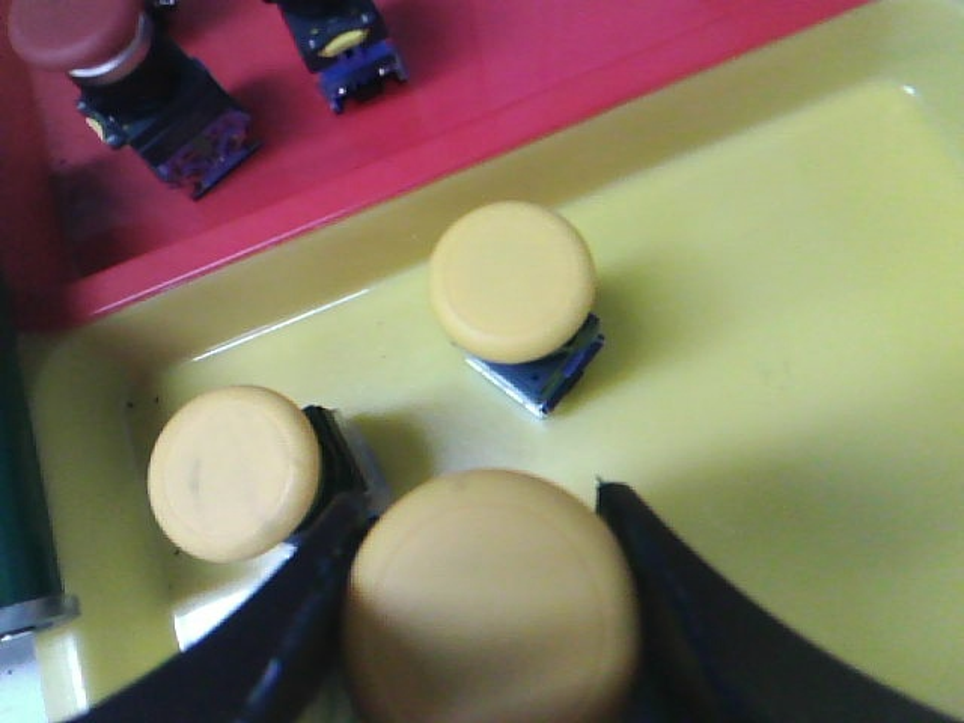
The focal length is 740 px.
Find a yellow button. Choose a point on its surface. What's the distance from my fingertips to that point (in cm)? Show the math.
Where the fingertips would meet: pixel (495, 547), depth ≈ 11.7 cm
Yellow button: pixel (491, 604), depth ≈ 8.5 cm
Forward = object depth - fingertip depth = 8.5 - 11.7 = -3.2 cm
Right of the fingertips ≈ -0.1 cm
Down from the fingertips ≈ -0.2 cm
Total distance = √(forward² + right² + down²) = √((-3.2)² + (-0.1)² + (-0.2)²) = 3.2 cm
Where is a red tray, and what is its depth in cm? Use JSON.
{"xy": [497, 77], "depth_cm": 26.7}
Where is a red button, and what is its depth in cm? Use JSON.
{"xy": [83, 33], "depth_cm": 20.0}
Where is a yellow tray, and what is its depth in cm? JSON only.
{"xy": [785, 302], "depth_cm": 23.5}
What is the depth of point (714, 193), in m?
0.248
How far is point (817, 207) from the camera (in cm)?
24.2
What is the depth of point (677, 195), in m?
0.250
